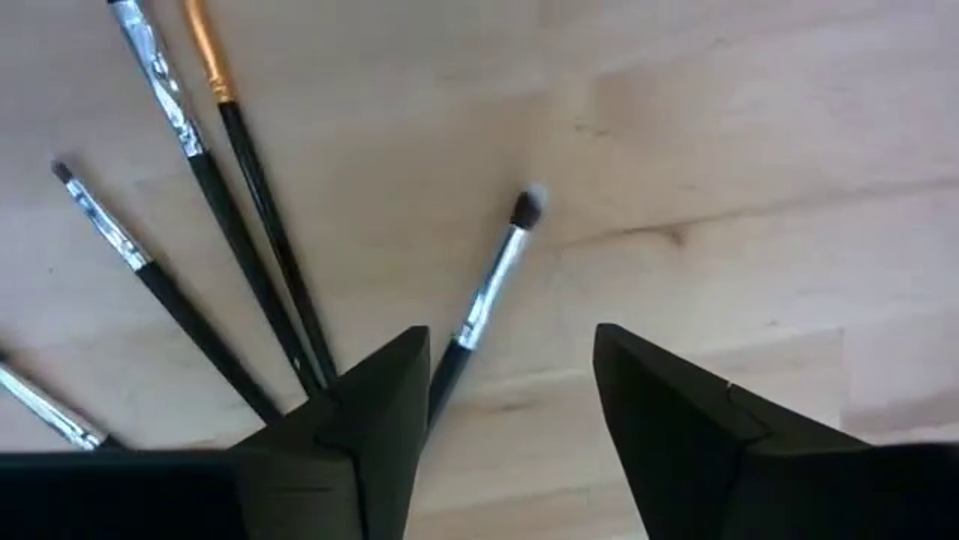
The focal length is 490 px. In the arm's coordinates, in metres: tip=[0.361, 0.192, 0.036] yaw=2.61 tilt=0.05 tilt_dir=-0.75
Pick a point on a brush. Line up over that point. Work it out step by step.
Brush: at (531, 203)
Spot straight below the gripper: (518, 275)
Gap right in the image ≈ 0.002 m
Gap up in the image ≈ 0.023 m
Image right, in the arm's axes = (cos(yaw), sin(yaw)) = (cos(2.61), sin(2.61)) = (-0.862, 0.507)
Image up, in the arm's axes = (-sin(yaw), cos(yaw)) = (-0.507, -0.862)
Move = gap right × image right + gap up × image up = 0.002 × (-0.862, 0.507) + 0.023 × (-0.507, -0.862) = (-0.013, -0.019) m
Target = tip + move = (0.361, 0.192) + (-0.013, -0.019) = (0.348, 0.173) m
Length of the move = √((-0.013)² + (-0.019)²) = 0.023 m
Lined up before moving (within 0.02 m)? 0.023 ≥ 0.02, so no
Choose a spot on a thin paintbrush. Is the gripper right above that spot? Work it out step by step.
Thin paintbrush: at (221, 87)
Spot straight below the gripper: (518, 275)
Gap right in the image ≈ -0.084 m
Gap up in the image ≈ 0.055 m
Image right, in the arm's axes = (cos(yaw), sin(yaw)) = (cos(2.61), sin(2.61)) = (-0.862, 0.507)
Image up, in the arm's axes = (-sin(yaw), cos(yaw)) = (-0.507, -0.862)
Move = gap right × image right + gap up × image up = -0.084 × (-0.862, 0.507) + 0.055 × (-0.507, -0.862) = (0.045, -0.090) m
Target = tip + move = (0.361, 0.192) + (0.045, -0.090) = (0.406, 0.102) m
Length of the move = √(0.045² + (-0.090)²) = 0.101 m
Lined up (within 0.02 m)? 0.101 ≥ 0.02, so no
